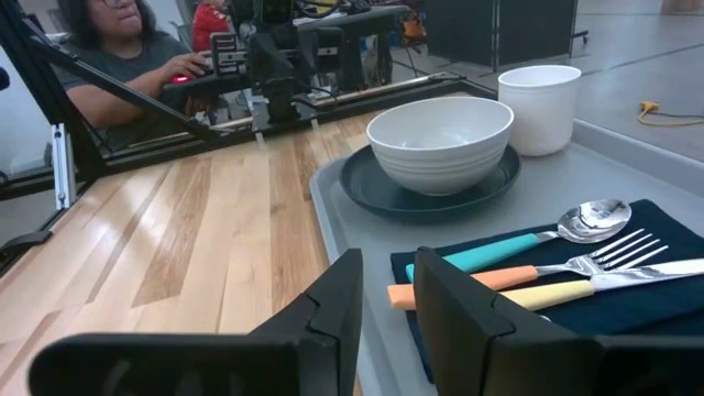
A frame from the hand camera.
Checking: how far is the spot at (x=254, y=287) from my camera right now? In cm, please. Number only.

32.5

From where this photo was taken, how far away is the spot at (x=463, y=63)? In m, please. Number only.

4.790

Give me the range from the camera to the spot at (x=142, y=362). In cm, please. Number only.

3.6

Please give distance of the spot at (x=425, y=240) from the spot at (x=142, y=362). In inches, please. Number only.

12.5

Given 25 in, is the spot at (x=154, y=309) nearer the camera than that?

yes

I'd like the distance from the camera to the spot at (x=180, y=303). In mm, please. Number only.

323

